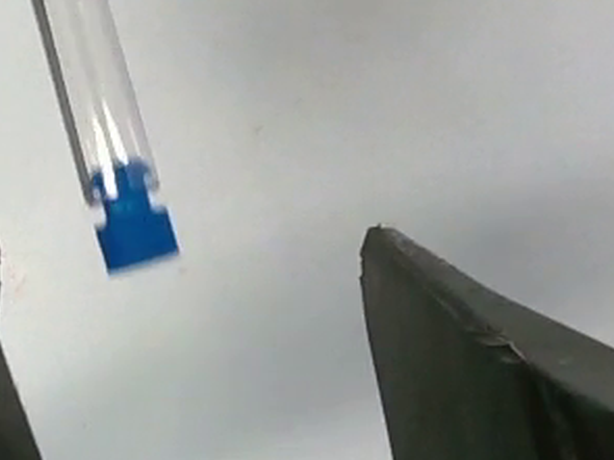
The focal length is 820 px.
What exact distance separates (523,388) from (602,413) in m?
0.01

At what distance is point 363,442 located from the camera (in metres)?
0.34

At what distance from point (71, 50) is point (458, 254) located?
0.23 meters

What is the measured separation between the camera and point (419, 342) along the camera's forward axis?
0.384ft

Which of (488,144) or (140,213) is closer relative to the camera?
(140,213)

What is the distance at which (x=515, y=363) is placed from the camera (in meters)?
0.09

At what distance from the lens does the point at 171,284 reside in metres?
0.34

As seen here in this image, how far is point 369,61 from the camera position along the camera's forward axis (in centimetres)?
33.2

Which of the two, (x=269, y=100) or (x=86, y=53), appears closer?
(x=86, y=53)

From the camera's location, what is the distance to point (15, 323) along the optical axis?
13.39 inches

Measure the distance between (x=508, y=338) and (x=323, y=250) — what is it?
23.8cm

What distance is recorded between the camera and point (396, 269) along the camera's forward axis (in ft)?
0.41

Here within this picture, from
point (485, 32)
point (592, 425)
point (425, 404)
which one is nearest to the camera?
point (592, 425)

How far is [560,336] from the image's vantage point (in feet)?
0.33

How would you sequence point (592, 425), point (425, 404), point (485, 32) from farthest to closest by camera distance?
point (485, 32)
point (425, 404)
point (592, 425)

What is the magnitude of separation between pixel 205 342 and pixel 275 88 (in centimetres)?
10.8

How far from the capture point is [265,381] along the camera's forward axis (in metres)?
0.34

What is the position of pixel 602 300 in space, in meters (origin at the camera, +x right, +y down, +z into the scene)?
(0.111, 0.026, 0.331)

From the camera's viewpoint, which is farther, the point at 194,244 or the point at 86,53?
the point at 194,244

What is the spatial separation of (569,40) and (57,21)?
25.0 cm

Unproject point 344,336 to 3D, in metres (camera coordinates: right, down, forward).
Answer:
(0.014, 0.042, 0.335)

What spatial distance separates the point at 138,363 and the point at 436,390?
24.6cm

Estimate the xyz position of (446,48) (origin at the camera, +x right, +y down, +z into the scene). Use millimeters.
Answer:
(55, -73, 331)
